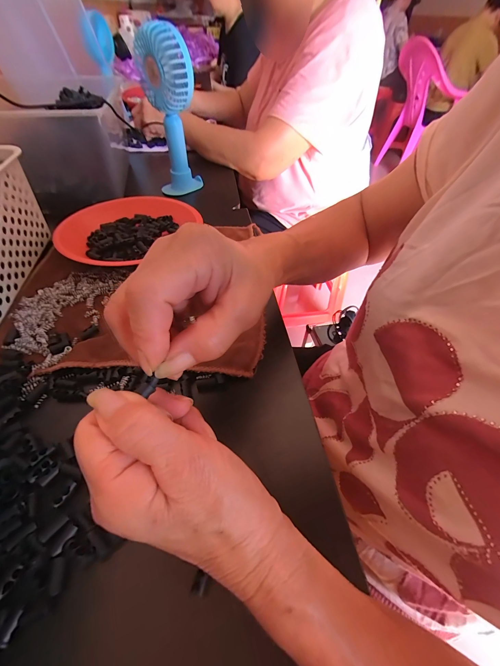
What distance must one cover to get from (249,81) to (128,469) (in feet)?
3.483

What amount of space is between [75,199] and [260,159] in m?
0.371

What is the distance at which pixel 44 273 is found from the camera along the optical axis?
0.364m

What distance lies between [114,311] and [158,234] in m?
0.312

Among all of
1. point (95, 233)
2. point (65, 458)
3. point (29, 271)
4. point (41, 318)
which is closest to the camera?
point (65, 458)

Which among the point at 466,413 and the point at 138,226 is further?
the point at 138,226

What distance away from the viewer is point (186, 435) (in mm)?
129

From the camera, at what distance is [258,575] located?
0.123 metres

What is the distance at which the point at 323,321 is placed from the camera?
88.9 cm

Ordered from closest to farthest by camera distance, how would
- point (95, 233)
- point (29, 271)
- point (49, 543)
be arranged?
point (49, 543) → point (29, 271) → point (95, 233)

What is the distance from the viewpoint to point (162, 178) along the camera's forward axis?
758 mm

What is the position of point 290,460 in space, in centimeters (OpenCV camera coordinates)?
(5.2, 16.5, 35.4)

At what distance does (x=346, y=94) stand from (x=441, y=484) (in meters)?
0.763

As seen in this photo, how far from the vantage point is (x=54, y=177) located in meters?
0.437

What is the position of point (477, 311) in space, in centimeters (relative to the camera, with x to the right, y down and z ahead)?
(14.4, -1.4, 17.4)

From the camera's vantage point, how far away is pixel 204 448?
0.131 metres

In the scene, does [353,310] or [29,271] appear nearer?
[29,271]

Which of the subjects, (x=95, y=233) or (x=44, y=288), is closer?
(x=44, y=288)

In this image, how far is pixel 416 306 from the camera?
0.201 m

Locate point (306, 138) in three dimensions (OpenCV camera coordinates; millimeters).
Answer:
(133, -457, 642)

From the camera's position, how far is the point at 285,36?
0.618m

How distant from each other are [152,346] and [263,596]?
0.406 feet

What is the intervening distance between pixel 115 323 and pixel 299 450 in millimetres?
298
